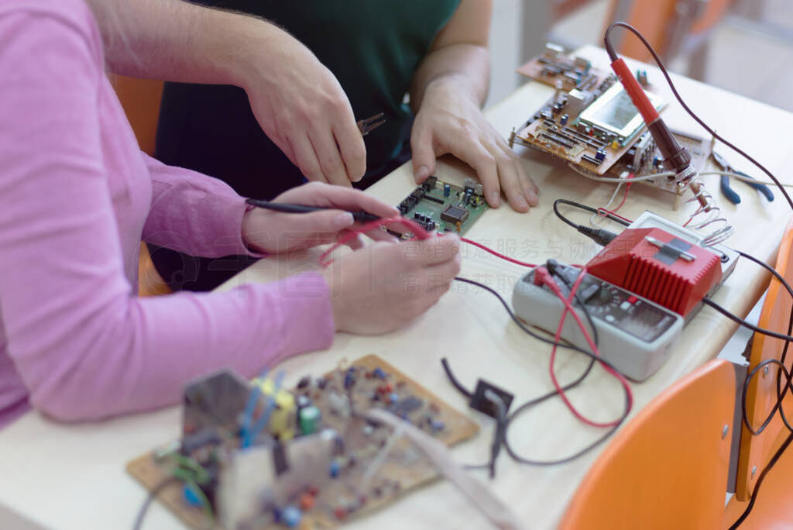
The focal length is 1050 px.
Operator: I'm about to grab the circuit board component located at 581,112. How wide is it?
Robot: Approximately 14.8 cm.
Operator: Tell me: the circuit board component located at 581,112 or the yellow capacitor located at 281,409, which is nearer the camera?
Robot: The yellow capacitor is nearer the lens.
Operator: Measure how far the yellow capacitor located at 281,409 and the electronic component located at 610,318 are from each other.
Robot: Somewhere around 31.1 cm.
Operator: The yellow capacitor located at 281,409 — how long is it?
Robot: I'd guess 4.7 cm.
